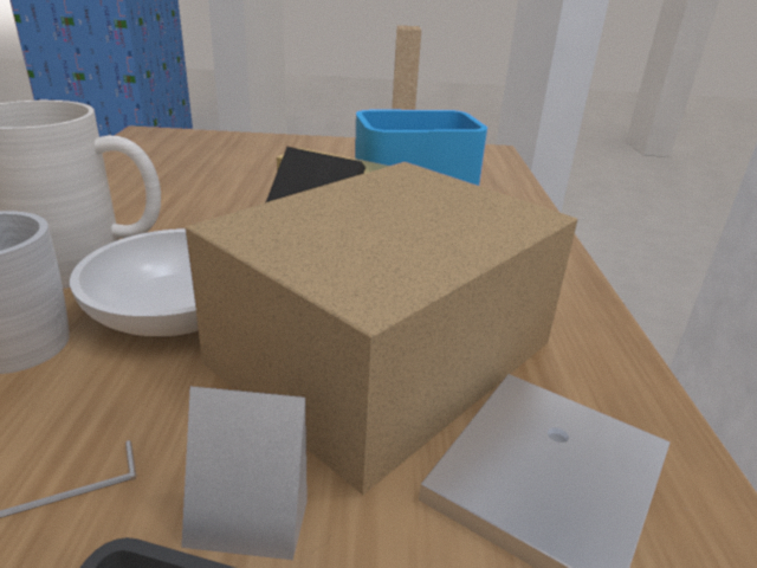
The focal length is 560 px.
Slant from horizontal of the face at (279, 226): 0 deg
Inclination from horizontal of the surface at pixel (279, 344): 90 deg
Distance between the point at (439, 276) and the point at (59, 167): 262 mm
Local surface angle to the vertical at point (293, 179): 40 deg
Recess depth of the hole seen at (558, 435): 4 mm
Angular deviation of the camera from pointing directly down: 60 deg
